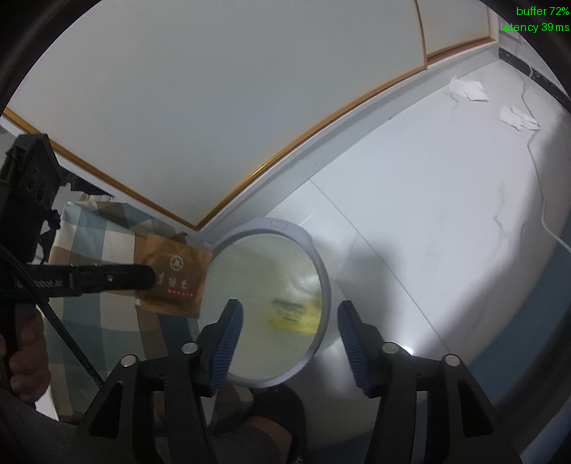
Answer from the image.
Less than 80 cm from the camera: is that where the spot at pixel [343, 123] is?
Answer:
Yes.
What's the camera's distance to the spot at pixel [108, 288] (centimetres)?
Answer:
About 12.0 cm.
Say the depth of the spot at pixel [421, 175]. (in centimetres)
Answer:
About 40.5 cm.
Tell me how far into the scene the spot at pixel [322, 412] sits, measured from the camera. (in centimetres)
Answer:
About 35.0 cm.
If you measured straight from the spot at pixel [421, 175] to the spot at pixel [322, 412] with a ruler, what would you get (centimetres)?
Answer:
About 54.2 cm.
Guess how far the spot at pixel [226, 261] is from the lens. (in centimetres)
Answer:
About 30.4 cm.
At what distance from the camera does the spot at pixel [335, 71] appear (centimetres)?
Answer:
About 31.6 cm.
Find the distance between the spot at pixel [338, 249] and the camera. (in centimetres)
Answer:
About 44.7 cm.
